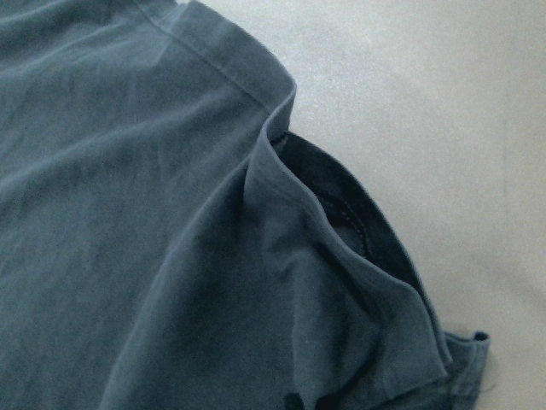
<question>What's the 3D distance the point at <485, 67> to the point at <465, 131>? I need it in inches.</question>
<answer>1.3 inches</answer>
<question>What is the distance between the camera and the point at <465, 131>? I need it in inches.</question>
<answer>7.0 inches</answer>
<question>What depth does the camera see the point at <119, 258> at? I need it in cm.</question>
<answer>20.7 centimetres</answer>
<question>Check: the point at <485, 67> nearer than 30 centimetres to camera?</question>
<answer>yes</answer>
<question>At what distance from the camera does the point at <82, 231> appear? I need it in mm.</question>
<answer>219 millimetres</answer>
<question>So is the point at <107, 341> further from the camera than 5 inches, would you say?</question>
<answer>yes</answer>
